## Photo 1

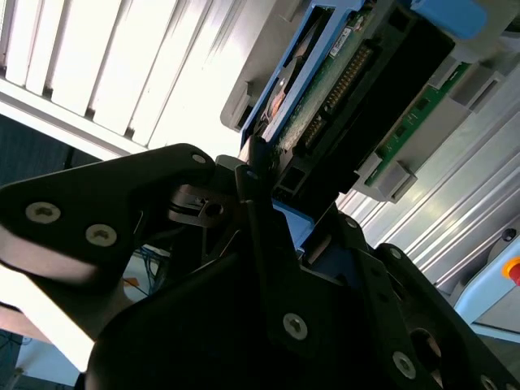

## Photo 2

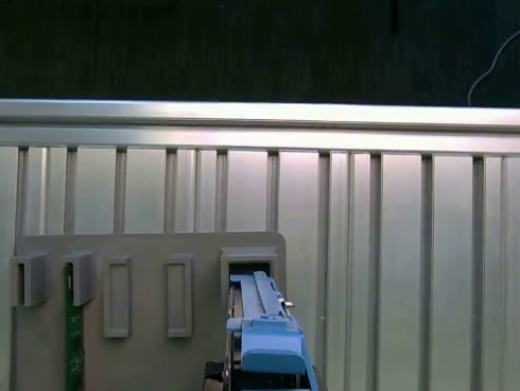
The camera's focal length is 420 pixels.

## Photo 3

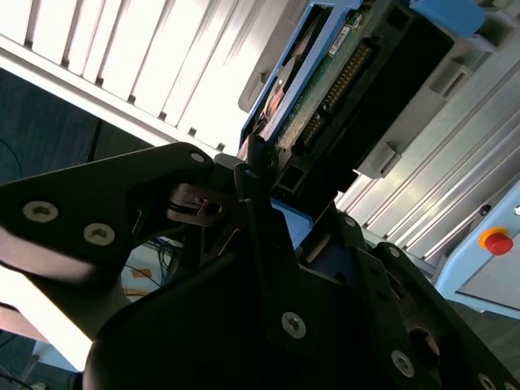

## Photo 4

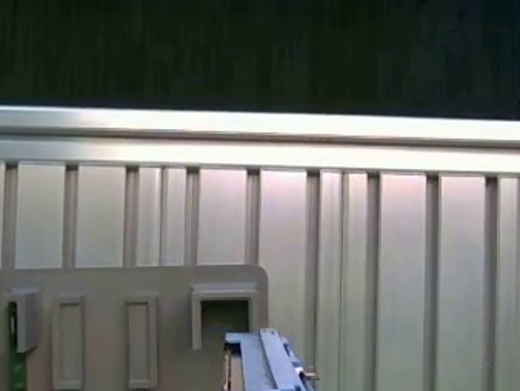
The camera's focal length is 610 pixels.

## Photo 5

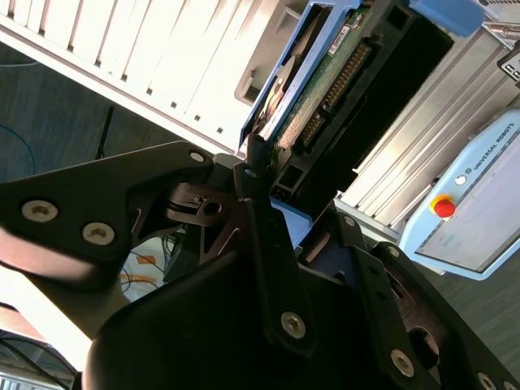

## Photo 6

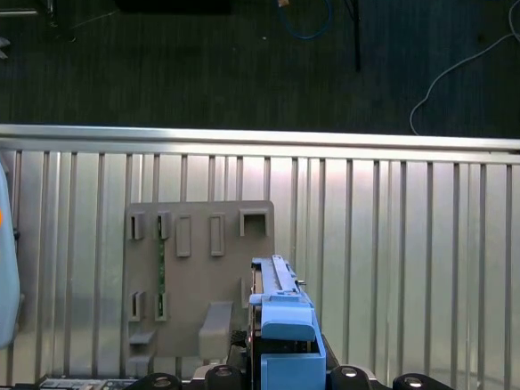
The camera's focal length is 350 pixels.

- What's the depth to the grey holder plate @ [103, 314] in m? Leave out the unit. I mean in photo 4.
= 0.377
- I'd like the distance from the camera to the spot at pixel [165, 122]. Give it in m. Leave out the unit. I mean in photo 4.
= 0.399
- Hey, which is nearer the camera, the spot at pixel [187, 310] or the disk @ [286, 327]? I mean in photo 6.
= disk @ [286, 327]
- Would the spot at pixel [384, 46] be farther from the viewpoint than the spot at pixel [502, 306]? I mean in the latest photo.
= Yes.
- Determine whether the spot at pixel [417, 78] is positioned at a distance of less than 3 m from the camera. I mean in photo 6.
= Yes.
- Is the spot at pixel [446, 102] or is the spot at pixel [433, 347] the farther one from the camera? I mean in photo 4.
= spot at pixel [446, 102]
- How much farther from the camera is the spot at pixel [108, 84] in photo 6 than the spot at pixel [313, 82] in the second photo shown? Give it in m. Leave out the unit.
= 0.190
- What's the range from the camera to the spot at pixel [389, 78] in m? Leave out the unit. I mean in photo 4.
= 1.266
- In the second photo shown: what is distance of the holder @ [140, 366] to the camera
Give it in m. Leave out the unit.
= 0.308
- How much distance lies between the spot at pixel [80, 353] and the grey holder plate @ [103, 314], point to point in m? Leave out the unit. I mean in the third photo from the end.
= 0.028
